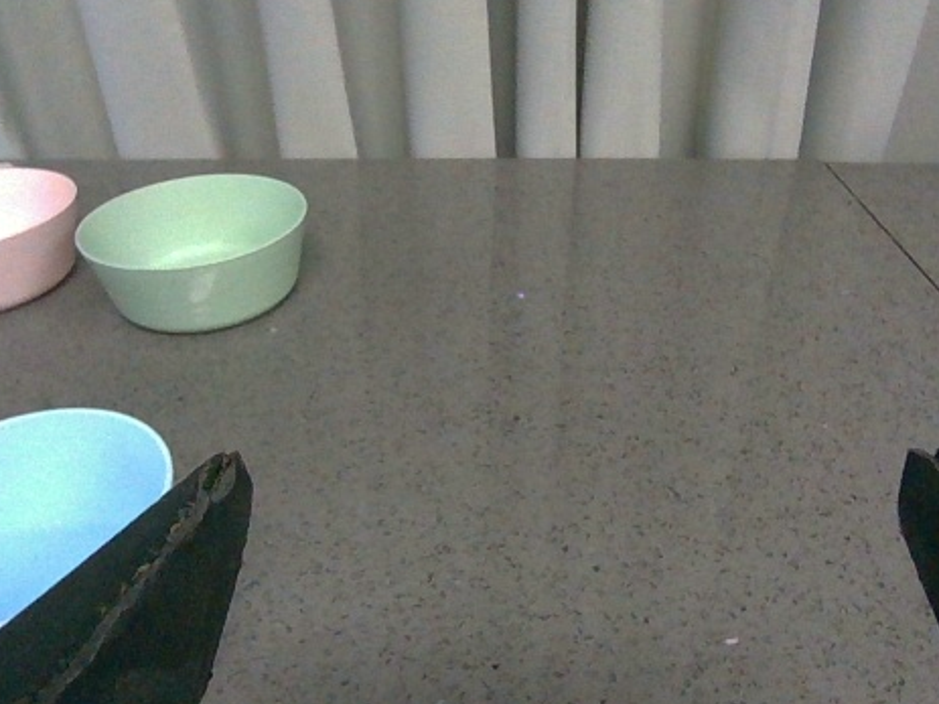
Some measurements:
What is the separation between the fingertips and the green bowl at (x=169, y=252)?
My estimate: 0.428 m.

Is the pink bowl at (x=3, y=256) to your left, gripper-wise? (Y/N)
Y

i need the depth for the pink bowl at (x=3, y=256)
Close to 0.413 m.

